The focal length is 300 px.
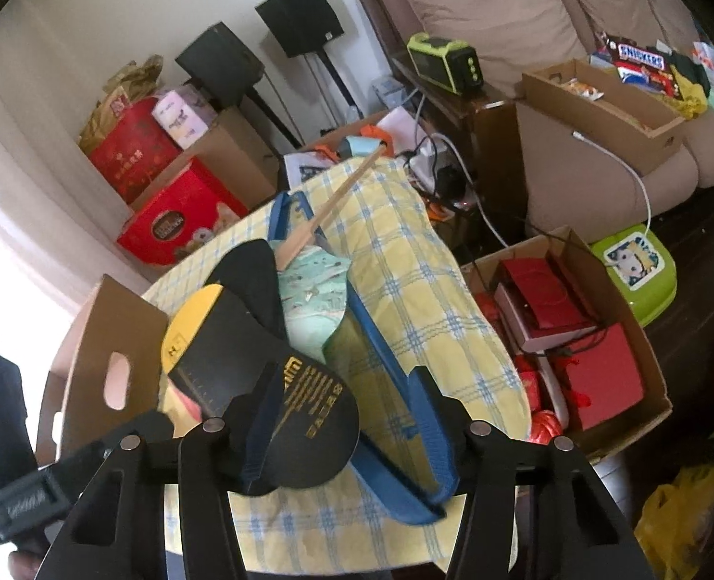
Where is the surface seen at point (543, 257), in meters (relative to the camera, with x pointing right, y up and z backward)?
(0.325, 0.056, -0.440)

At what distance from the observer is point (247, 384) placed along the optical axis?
0.559ft

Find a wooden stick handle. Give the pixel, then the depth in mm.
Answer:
(332, 199), 301 mm

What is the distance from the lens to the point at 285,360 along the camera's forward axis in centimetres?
16.9

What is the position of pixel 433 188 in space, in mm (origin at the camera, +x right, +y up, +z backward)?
(147, 193, -527)

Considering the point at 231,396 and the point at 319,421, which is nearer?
the point at 319,421

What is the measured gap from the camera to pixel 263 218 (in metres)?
0.364

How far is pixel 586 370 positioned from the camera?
30.4 centimetres

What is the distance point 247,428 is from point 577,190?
572mm

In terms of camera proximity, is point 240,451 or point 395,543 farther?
point 395,543

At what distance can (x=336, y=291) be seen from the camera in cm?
19.0

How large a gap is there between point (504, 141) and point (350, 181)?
0.251 metres

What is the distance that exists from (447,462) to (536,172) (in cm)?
55.0

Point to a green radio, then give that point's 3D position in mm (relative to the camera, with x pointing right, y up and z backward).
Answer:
[443,60], at (135, 348, -335)

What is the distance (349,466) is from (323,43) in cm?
95.4

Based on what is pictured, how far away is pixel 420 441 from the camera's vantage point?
0.498 ft

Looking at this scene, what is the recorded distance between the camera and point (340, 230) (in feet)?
0.921

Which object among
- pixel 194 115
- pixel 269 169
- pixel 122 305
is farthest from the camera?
pixel 269 169

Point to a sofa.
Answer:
(496,17)

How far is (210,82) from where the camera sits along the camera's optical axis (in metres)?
0.576
